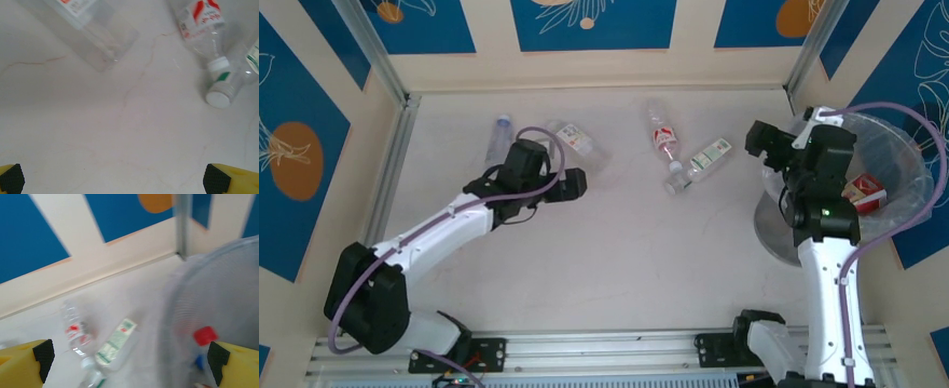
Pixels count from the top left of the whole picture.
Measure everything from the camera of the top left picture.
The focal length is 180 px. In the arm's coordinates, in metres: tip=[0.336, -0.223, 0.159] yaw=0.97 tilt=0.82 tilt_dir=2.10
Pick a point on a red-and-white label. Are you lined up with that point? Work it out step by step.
Red-and-white label: pixel (73, 0)
Going straight down, the gripper lands at: (63, 164)
Gap right in the image ≈ -0.008 m, after correcting for the viewing angle (in raw pixels, the point is right of the landing spot)
Gap up in the image ≈ 0.182 m
Image right, in the arm's axes = (cos(yaw), sin(yaw)) = (cos(0.97), sin(0.97)) = (0.565, 0.825)
Image up, in the arm's axes = (-sin(yaw), cos(yaw)) = (-0.825, 0.565)
Move = gap right × image right + gap up × image up = -0.008 × (0.565, 0.825) + 0.182 × (-0.825, 0.565) = (-0.155, 0.096) m
Goal = tip + move = (0.336, -0.223) + (-0.155, 0.096) = (0.181, -0.127) m
Distance to move = √((-0.155)² + 0.096²) = 0.182 m
Lined up (within 0.02 m)? 0.182 ≥ 0.02, so no
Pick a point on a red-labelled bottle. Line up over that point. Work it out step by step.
Red-labelled bottle: pixel (200, 21)
Going straight down, the gripper lands at: (63, 164)
Gap right in the image ≈ 0.201 m
Gap up in the image ≈ 0.220 m
Image right, in the arm's axes = (cos(yaw), sin(yaw)) = (cos(0.97), sin(0.97)) = (0.565, 0.825)
Image up, in the arm's axes = (-sin(yaw), cos(yaw)) = (-0.825, 0.565)
Move = gap right × image right + gap up × image up = 0.201 × (0.565, 0.825) + 0.220 × (-0.825, 0.565) = (-0.068, 0.290) m
Goal = tip + move = (0.336, -0.223) + (-0.068, 0.290) = (0.268, 0.067) m
Distance to move = √((-0.068)² + 0.290²) = 0.298 m
Lined up already (within 0.02 m)? 0.298 ≥ 0.02, so no
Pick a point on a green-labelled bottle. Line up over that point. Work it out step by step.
Green-labelled bottle: pixel (235, 81)
Going straight down, the gripper lands at: (63, 164)
Gap right in the image ≈ 0.271 m
Gap up in the image ≈ 0.128 m
Image right, in the arm's axes = (cos(yaw), sin(yaw)) = (cos(0.97), sin(0.97)) = (0.565, 0.825)
Image up, in the arm's axes = (-sin(yaw), cos(yaw)) = (-0.825, 0.565)
Move = gap right × image right + gap up × image up = 0.271 × (0.565, 0.825) + 0.128 × (-0.825, 0.565) = (0.048, 0.296) m
Goal = tip + move = (0.336, -0.223) + (0.048, 0.296) = (0.384, 0.073) m
Distance to move = √(0.048² + 0.296²) = 0.300 m
Lined up already (within 0.02 m)? 0.300 ≥ 0.02, so no
